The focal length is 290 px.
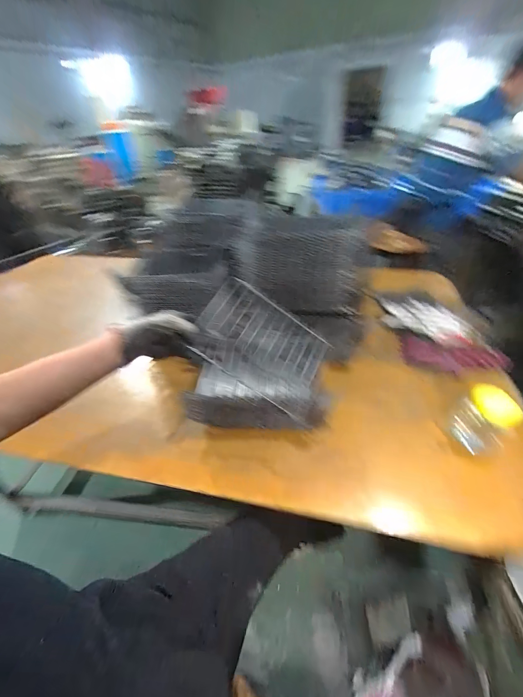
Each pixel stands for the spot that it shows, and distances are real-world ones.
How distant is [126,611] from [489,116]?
2322mm

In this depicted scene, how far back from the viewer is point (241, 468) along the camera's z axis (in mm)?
560

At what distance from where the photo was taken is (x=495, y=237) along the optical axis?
65.61 inches

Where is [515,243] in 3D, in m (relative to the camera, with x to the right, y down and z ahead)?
(1.357, -0.561, 1.551)

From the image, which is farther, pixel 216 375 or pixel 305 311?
pixel 305 311

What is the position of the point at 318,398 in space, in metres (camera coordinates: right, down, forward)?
(0.111, 0.098, 0.568)

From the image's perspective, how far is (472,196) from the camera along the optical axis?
1.642 m

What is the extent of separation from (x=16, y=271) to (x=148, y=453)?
1.874m

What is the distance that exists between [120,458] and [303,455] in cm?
37.5

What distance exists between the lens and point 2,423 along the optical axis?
354 mm

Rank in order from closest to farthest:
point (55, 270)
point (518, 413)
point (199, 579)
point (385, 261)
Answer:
point (199, 579) < point (518, 413) < point (385, 261) < point (55, 270)

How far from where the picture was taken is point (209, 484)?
1.744 feet

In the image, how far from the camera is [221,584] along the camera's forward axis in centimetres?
43.3

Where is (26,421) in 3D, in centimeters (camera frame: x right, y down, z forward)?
(-30.8, 9.6, 38.1)

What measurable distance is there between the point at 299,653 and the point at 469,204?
84.68 inches

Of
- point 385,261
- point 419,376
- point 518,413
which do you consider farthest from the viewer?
point 385,261

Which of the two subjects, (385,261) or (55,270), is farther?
(55,270)

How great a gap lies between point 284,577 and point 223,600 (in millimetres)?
731

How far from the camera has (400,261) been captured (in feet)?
5.380

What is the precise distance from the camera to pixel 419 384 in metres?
0.725

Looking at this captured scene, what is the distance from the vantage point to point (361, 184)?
7.503ft

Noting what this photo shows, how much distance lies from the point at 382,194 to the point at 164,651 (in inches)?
89.75

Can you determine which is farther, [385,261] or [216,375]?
[385,261]
